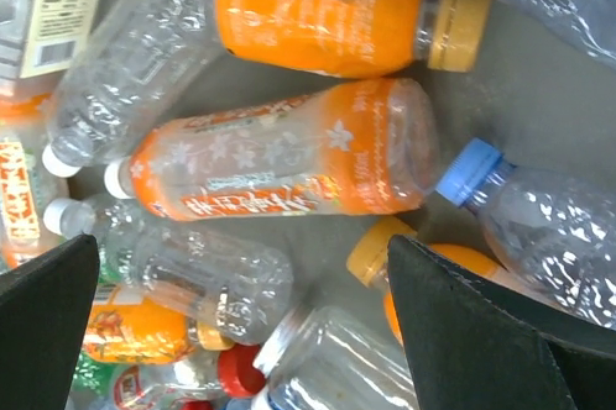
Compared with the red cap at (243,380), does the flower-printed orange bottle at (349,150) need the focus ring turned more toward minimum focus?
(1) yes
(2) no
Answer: 1
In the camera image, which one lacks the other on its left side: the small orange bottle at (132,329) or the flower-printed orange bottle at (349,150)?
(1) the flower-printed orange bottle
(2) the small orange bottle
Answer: 2
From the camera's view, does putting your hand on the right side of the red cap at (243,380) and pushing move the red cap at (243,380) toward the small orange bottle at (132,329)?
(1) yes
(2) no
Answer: 1
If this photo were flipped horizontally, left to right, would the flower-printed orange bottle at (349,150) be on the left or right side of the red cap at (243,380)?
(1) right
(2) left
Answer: 2
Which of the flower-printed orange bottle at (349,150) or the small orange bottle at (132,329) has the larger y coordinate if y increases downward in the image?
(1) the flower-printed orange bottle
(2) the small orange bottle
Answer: 2
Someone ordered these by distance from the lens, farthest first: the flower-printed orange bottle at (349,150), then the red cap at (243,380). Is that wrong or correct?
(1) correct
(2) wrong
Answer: 2
